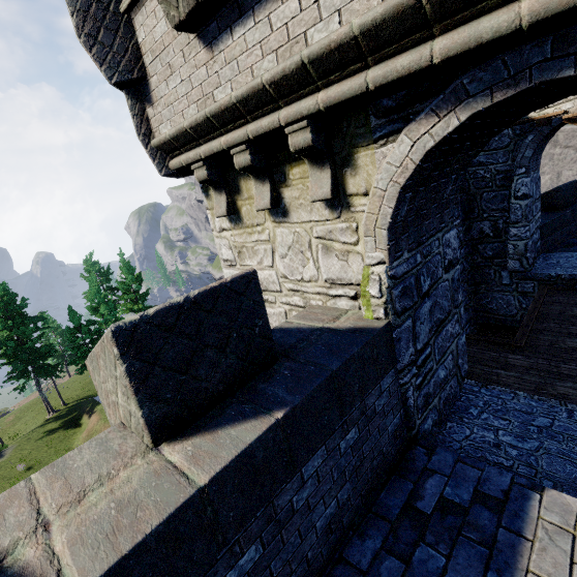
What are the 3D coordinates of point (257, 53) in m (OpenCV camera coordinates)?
(-0.31, -2.38, 3.24)

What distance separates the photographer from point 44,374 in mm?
32387

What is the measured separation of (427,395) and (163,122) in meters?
5.36

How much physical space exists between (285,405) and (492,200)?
984 cm

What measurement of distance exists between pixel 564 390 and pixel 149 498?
587 centimetres

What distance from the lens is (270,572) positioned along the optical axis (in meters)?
2.59

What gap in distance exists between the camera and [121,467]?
2422 millimetres

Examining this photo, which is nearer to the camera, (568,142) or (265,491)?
(265,491)

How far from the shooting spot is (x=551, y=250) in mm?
10971

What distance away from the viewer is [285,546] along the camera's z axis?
2693mm

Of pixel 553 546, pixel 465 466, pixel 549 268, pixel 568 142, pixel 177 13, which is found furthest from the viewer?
pixel 568 142

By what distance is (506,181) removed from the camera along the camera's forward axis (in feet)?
30.1

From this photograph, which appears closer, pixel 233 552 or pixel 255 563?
pixel 233 552

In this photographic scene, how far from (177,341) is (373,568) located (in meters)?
2.64

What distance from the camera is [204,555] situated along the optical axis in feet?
7.05

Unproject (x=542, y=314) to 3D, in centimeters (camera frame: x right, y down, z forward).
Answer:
(560, 57, 723)

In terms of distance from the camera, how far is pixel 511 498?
10.8 feet

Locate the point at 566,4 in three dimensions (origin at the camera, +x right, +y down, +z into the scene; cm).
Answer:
(159, -162, 179)

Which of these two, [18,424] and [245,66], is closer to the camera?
[245,66]

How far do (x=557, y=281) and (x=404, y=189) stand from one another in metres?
8.84

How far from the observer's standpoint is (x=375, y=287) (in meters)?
3.64

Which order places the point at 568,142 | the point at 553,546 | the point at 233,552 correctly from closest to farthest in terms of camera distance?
the point at 233,552
the point at 553,546
the point at 568,142

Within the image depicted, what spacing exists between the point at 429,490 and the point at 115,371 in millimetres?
3344
